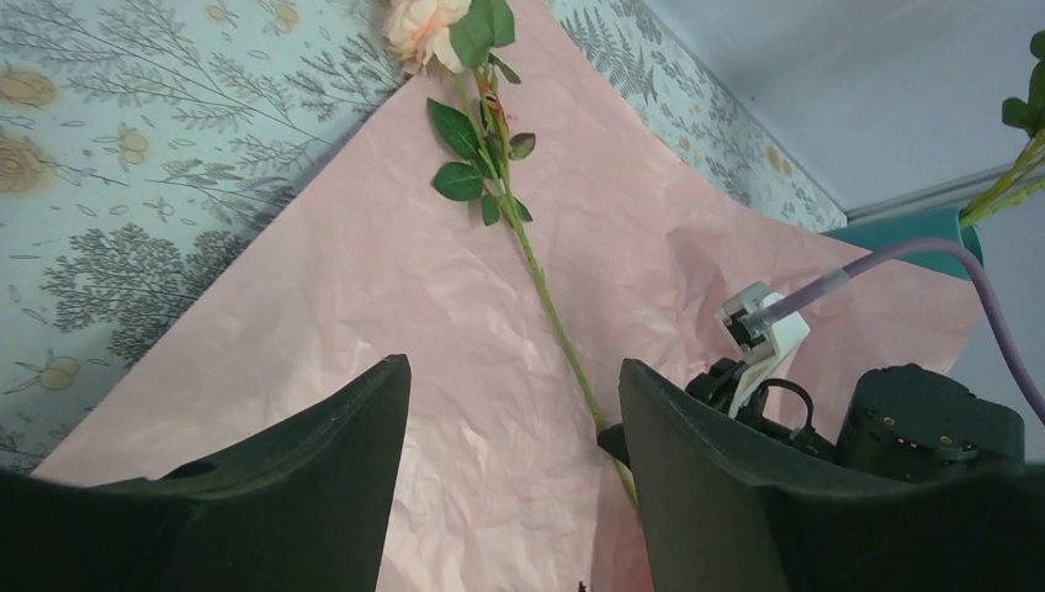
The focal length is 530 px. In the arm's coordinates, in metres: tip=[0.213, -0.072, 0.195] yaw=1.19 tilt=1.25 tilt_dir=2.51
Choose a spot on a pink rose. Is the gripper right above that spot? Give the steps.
Pink rose: at (415, 30)
Where the gripper would land: (312, 412)
Gap right in the picture ≈ 0.028 m
Gap up in the picture ≈ 0.250 m
Picture right, in the arm's axes = (cos(yaw), sin(yaw)) = (cos(1.19), sin(1.19)) = (0.372, 0.928)
Picture up, in the arm's axes = (-sin(yaw), cos(yaw)) = (-0.928, 0.372)
Move = gap right × picture right + gap up × picture up = 0.028 × (0.372, 0.928) + 0.250 × (-0.928, 0.372) = (-0.222, 0.119) m
Target = tip + move = (0.213, -0.072) + (-0.222, 0.119) = (-0.009, 0.047) m
Length of the move = √((-0.222)² + 0.119²) = 0.252 m
Lined up (within 0.02 m)? 0.252 ≥ 0.02, so no
